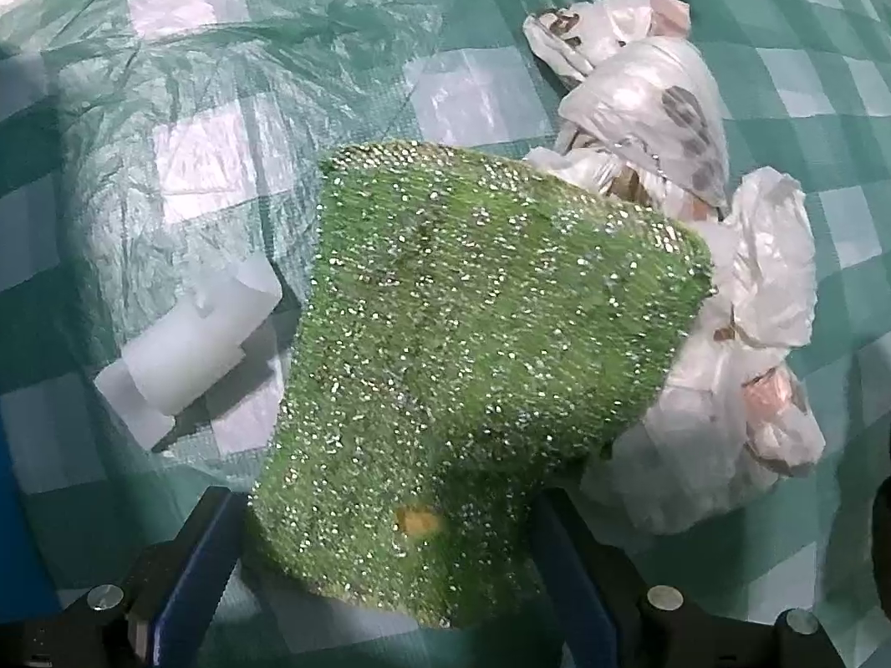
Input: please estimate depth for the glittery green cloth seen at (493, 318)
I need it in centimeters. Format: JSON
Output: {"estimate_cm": 9.2}
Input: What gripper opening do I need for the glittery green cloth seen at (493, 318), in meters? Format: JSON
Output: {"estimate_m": 0.068}
